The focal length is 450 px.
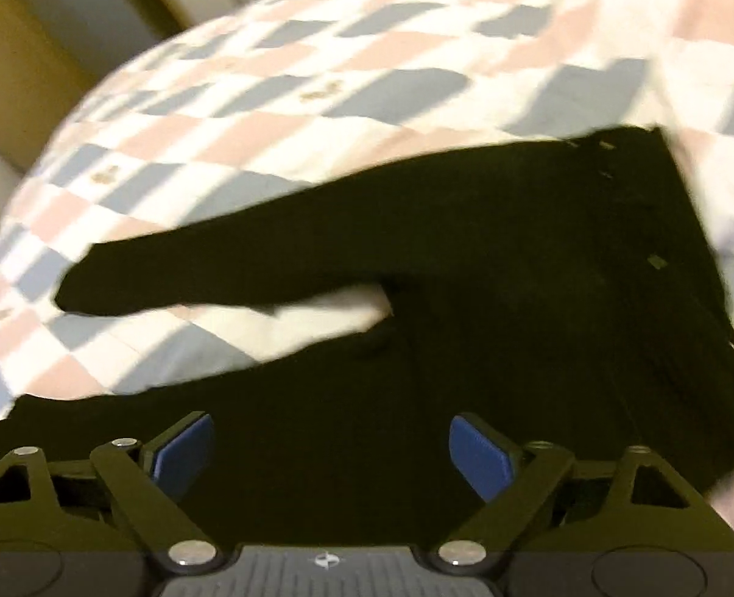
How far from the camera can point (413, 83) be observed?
58.4cm

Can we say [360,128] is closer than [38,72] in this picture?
Yes

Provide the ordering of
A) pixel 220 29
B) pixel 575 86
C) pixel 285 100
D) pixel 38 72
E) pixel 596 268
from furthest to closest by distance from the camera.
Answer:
pixel 38 72 → pixel 220 29 → pixel 285 100 → pixel 575 86 → pixel 596 268

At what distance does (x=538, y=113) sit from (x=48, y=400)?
711 millimetres

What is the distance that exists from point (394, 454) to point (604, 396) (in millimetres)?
150

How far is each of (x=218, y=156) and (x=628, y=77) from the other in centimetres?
58.4

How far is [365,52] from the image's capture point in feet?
2.233

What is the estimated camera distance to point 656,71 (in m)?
0.358

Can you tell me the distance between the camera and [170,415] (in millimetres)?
393

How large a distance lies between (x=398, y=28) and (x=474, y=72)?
22.4cm

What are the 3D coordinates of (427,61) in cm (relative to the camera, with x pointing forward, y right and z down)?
(60.4, 9.4, -34.8)

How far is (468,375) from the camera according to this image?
309 mm

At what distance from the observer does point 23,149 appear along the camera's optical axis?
1676 millimetres

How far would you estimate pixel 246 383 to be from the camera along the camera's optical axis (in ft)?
1.238

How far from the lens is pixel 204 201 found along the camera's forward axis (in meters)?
0.617

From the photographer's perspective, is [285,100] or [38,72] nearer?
[285,100]

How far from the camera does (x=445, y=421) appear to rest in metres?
0.299

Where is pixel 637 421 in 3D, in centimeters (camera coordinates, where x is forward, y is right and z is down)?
(25.1, 17.8, 7.7)

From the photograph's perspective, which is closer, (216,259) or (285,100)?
(216,259)

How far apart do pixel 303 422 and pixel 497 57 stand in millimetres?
539

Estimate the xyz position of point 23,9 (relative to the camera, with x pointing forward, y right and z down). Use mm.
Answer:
(1549, -1800, -1614)

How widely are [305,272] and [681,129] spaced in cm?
39.3

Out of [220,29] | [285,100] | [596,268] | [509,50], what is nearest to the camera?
[596,268]
